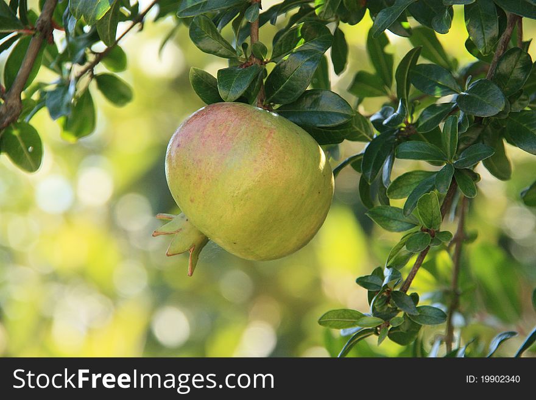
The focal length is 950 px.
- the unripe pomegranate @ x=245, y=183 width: 3.0 inches
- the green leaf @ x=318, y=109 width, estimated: 0.7 inches
